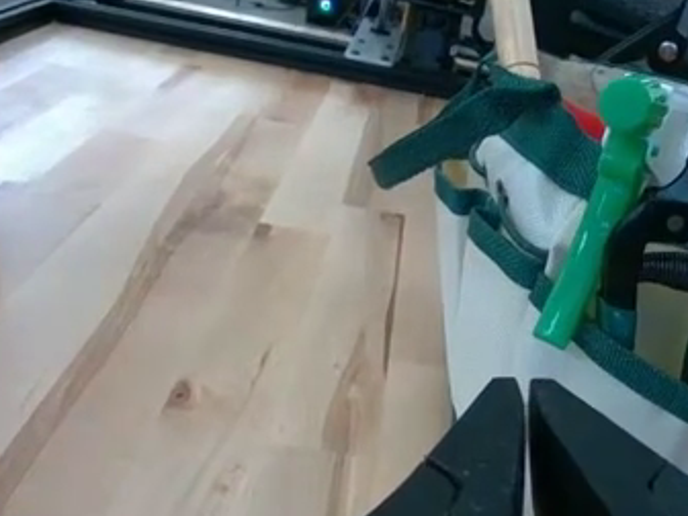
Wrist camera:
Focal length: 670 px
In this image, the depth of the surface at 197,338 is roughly 320 mm.
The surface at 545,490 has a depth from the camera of 87 mm.
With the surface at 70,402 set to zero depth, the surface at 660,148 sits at -106 mm.
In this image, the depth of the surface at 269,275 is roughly 373 mm.
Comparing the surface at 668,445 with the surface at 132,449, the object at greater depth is the surface at 132,449.
